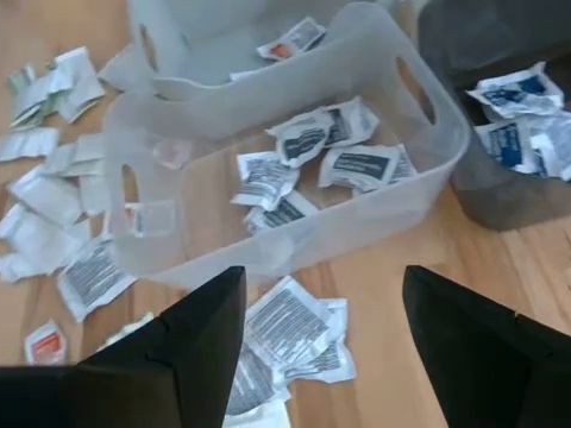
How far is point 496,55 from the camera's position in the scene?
294 mm

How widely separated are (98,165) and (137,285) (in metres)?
0.117

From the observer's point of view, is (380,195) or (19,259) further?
(19,259)

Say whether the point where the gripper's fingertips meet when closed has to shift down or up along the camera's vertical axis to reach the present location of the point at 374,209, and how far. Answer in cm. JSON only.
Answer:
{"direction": "up", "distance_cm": 2.1}

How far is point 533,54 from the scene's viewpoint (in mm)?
293

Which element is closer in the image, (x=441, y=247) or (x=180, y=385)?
(x=180, y=385)

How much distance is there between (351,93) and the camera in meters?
0.306

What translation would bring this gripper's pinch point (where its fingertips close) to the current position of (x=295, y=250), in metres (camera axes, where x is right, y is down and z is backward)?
(-0.007, 0.003, -0.128)

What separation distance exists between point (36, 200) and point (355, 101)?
0.281 meters

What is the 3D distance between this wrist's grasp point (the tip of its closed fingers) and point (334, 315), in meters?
0.139

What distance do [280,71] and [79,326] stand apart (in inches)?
9.10

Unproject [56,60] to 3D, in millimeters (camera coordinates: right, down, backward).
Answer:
(-247, -166, -421)

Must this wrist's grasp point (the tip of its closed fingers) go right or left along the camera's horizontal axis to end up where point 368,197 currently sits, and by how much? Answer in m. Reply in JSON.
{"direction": "right", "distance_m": 0.028}

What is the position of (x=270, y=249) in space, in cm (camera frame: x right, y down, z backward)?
(-0.8, 1.9, -21.4)

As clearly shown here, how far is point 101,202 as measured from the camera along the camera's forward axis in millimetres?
324

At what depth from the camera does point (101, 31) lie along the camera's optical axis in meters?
0.439

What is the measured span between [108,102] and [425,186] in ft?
1.045

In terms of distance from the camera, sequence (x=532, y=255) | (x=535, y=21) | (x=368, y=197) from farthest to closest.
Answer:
(x=535, y=21), (x=532, y=255), (x=368, y=197)

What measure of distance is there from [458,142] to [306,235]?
9.4 centimetres

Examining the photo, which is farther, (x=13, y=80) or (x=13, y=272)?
(x=13, y=80)

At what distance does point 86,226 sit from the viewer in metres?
0.317

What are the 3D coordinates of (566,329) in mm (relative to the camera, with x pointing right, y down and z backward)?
(159, 65, -213)

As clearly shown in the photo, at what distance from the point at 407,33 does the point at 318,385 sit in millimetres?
231

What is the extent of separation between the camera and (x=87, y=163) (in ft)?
1.102

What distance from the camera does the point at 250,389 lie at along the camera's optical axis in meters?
0.231

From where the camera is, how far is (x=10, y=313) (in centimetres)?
29.7

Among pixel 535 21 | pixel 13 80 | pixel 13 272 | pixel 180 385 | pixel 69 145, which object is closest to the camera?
pixel 180 385
